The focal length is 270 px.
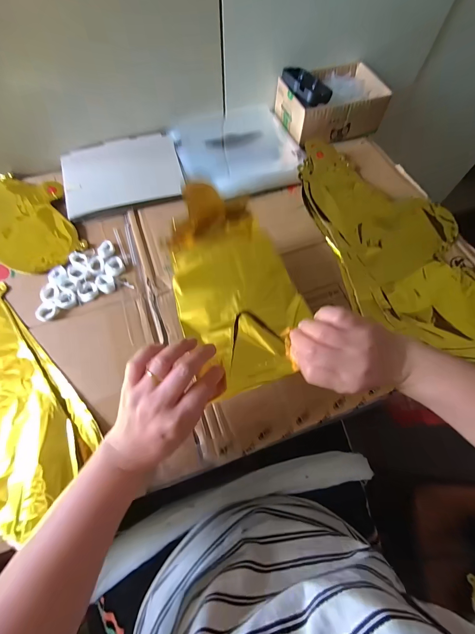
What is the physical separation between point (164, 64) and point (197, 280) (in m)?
0.54

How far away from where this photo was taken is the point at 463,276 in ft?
1.42

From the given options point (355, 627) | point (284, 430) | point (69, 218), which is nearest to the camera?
point (355, 627)

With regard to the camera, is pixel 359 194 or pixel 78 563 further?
pixel 359 194

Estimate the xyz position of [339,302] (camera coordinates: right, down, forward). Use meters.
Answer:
(0.153, -0.021, 0.408)

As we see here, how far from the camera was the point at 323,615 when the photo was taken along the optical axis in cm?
21.6

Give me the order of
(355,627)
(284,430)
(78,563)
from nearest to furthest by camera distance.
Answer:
1. (355,627)
2. (78,563)
3. (284,430)

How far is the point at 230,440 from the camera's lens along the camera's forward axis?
1.096 ft

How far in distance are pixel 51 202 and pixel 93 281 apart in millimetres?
191

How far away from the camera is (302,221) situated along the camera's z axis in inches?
18.61

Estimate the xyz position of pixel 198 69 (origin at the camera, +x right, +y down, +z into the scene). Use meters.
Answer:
(-0.085, -0.542, 0.599)

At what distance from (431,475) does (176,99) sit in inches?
44.93

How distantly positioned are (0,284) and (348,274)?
53.5cm

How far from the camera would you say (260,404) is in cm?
35.4

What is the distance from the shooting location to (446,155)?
1.13m

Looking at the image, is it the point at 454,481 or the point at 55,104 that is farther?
the point at 454,481

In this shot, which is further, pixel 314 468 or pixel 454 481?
pixel 454 481

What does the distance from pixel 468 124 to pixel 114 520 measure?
156.3 centimetres

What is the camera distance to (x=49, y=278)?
0.41m

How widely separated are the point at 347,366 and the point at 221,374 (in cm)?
12.5

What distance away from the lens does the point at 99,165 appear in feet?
1.66

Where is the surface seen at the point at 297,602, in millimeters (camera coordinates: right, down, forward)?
(51, 244, 234)

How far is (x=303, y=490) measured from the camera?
45.2 cm
